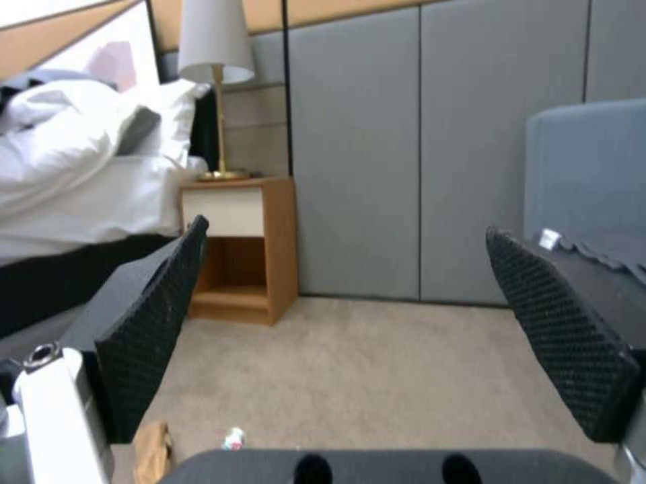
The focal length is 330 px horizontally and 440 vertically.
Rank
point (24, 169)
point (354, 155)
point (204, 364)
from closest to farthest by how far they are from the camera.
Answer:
point (24, 169)
point (204, 364)
point (354, 155)

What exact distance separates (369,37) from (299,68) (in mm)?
301

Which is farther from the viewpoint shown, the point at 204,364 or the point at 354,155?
the point at 354,155

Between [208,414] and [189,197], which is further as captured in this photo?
[189,197]

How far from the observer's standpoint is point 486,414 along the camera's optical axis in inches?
30.25

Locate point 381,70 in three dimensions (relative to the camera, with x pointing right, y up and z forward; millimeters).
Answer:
(228, 513, 1311)

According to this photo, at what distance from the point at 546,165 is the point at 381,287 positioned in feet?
2.288

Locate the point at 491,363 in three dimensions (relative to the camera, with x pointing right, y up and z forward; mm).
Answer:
(489, -266, 957)

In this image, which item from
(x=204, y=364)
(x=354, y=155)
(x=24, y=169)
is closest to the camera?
(x=24, y=169)

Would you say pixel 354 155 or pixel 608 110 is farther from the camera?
pixel 354 155

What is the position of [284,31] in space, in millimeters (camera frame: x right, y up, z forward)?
(-168, 665, 1381)

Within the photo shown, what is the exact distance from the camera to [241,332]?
4.045 ft

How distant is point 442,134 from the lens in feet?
4.214

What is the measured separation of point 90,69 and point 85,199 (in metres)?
0.983

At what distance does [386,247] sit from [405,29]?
2.144 feet

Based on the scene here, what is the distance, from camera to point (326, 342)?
1129mm

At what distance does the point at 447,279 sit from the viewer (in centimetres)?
135.9

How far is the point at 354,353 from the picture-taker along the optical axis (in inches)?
41.49

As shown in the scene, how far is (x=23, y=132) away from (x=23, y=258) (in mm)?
251

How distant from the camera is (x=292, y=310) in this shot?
55.26 inches

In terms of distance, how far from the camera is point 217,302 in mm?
1336

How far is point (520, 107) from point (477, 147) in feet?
0.576

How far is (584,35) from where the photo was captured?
3.660ft
